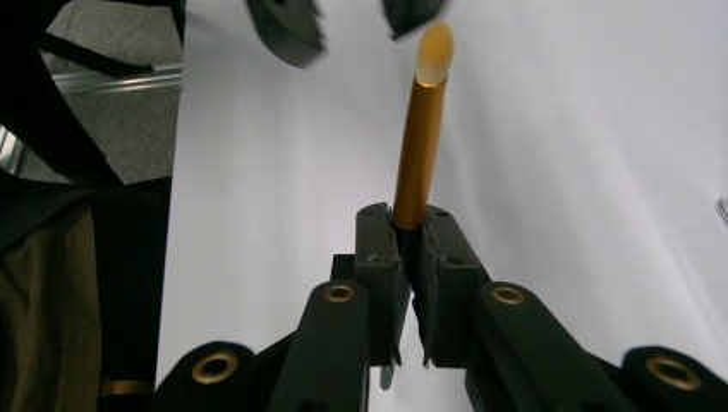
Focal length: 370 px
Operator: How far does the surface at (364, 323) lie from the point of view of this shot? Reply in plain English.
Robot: From the viewpoint of this photo, the surface at (364, 323) is 60 mm away.
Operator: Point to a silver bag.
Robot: I'd need a view that shows the silver bag, and this one doesn't.
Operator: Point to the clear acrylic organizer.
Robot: I can't tell, because I don't see any clear acrylic organizer.
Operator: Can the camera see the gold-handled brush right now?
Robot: yes
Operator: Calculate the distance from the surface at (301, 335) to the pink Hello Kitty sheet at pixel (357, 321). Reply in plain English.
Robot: The camera can't see the pink Hello Kitty sheet from here.
